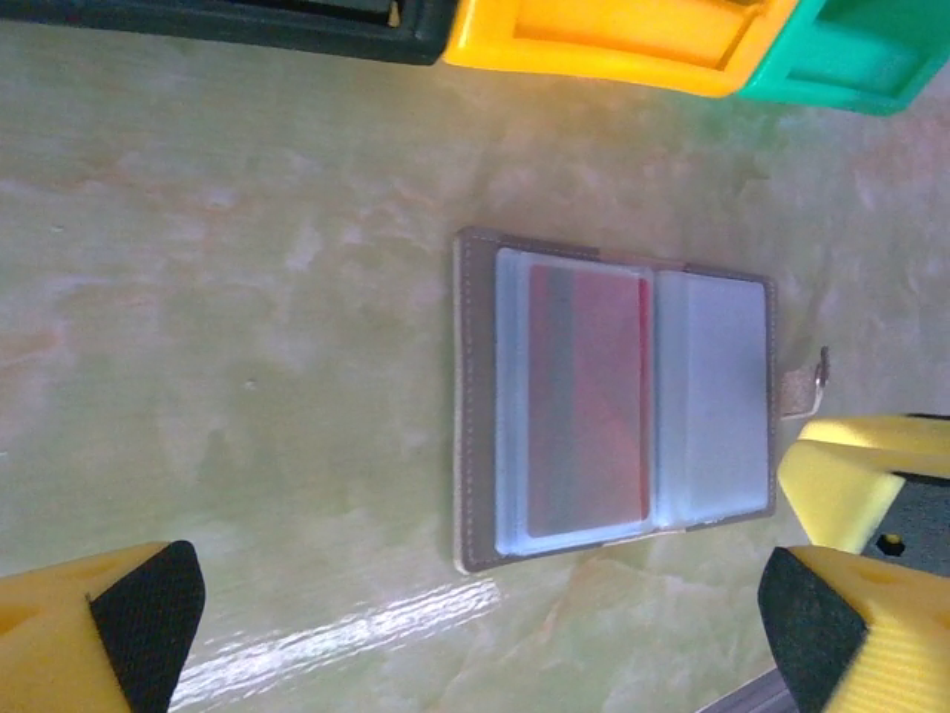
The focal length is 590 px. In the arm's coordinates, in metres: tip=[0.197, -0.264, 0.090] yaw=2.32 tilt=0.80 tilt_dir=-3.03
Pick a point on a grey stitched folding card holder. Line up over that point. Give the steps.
Grey stitched folding card holder: at (618, 389)
Spot straight below the gripper: (337, 486)
Error right in the image ~ 0.094 m
Error up in the image ~ 0.030 m
Image right, in the arm's axes = (cos(yaw), sin(yaw)) = (cos(2.32), sin(2.32)) = (-0.681, 0.732)
Image up, in the arm's axes = (-sin(yaw), cos(yaw)) = (-0.732, -0.681)
Move = error right * image right + error up * image up = 0.094 * (-0.681, 0.732) + 0.030 * (-0.732, -0.681) = (-0.086, 0.048) m
New position = tip + move = (0.197, -0.264) + (-0.086, 0.048) = (0.111, -0.216) m
Distance to move = sqrt((-0.086)**2 + 0.048**2) = 0.098 m
Lined up already (within 0.02 m)? 0.098 >= 0.02, so no
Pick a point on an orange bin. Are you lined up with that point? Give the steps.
Orange bin: at (704, 48)
Spot straight below the gripper: (337, 486)
Error right in the image ~ 0.102 m
Error up in the image ~ 0.140 m
Image right, in the arm's axes = (cos(yaw), sin(yaw)) = (cos(2.32), sin(2.32)) = (-0.681, 0.732)
Image up, in the arm's axes = (-sin(yaw), cos(yaw)) = (-0.732, -0.681)
Move = error right * image right + error up * image up = 0.102 * (-0.681, 0.732) + 0.140 * (-0.732, -0.681) = (-0.172, -0.021) m
New position = tip + move = (0.197, -0.264) + (-0.172, -0.021) = (0.025, -0.285) m
Distance to move = sqrt((-0.172)**2 + (-0.021)**2) = 0.173 m
Lined up (within 0.02 m)? 0.173 >= 0.02, so no
